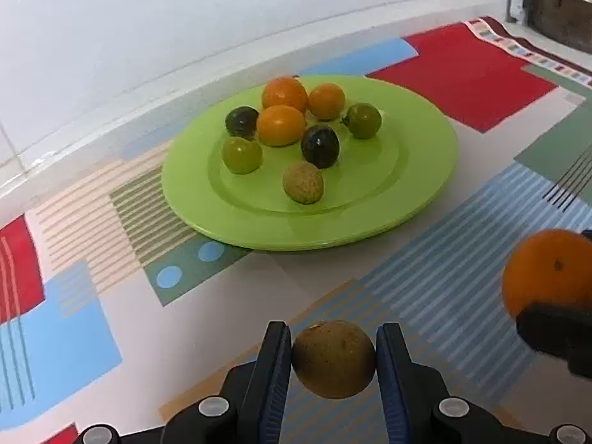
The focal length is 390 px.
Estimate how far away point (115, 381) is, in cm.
17.6
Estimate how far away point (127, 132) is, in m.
0.297
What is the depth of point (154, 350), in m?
0.190
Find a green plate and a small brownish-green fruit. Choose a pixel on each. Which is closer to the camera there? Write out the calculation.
Green plate: at (402, 209), depth: about 22.7 cm
Small brownish-green fruit: at (333, 358), depth: about 11.5 cm
Depths: 11.5 < 22.7
Answer: small brownish-green fruit
